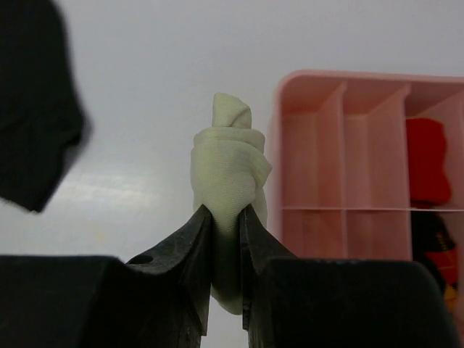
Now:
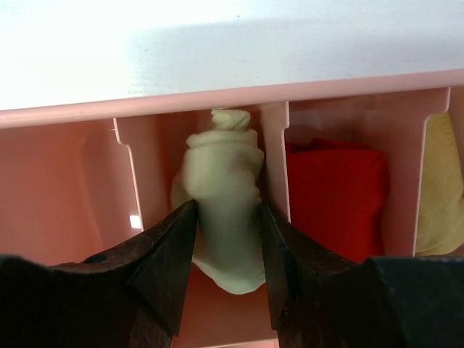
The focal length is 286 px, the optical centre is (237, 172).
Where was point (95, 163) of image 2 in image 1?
[285, 129]
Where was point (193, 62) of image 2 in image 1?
hidden
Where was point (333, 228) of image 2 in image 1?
[422, 159]
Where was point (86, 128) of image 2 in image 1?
[285, 110]
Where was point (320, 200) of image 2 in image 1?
[415, 143]
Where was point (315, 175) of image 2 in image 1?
[412, 130]
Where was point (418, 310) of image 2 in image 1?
on the gripper
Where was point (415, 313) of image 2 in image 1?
on the gripper
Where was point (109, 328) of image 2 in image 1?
on the gripper
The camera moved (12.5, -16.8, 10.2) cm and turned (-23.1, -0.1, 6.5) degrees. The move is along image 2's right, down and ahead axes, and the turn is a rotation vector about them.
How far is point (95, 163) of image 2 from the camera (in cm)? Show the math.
Same point in image 1: (285, 129)
Lens distortion: small
With the camera's turn undone = (285, 129) rotated by (23.1, 0.1, -6.5) degrees = (280, -11)
Disparity in x = 280 - 95 = 185 px
Pixels from centre = 280 - 237 = 43 px
Depth = (focal length * move right - pixels from centre * move ahead) / disparity = (286 * 12.5 - 43 * 10.2) / 185 = (3575 - 438.6) / 185 = 3136.4 / 185 = 17.0 cm
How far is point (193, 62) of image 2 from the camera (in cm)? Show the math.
Same point in image 1: hidden, so can't triangulate
Depth by eye ~ 16.2 cm
